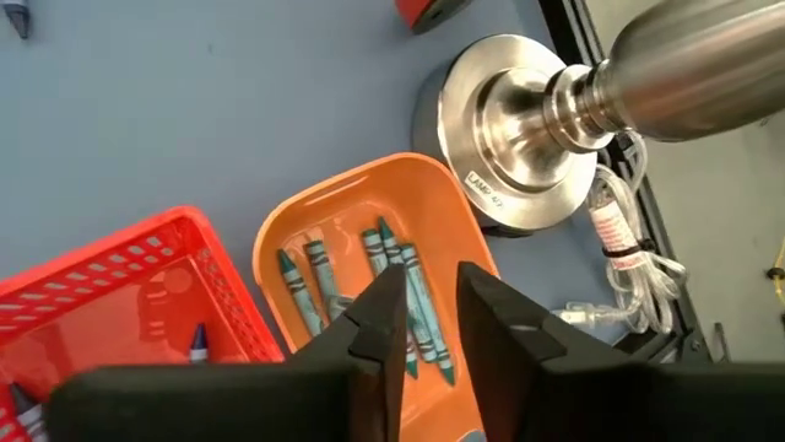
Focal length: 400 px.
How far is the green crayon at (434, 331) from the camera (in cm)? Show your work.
Actual size ≈ 9.1 cm
Opposite edges: (406, 245), (452, 384)
Apparent size = √((452 - 406)² + (384 - 245)²) = 146 px
Depth = focal length · actual size / apparent size = 400 · 9.1 / 146 = 24.9 cm
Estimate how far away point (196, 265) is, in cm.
20.0
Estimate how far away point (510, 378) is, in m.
0.070
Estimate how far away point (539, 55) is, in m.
0.250
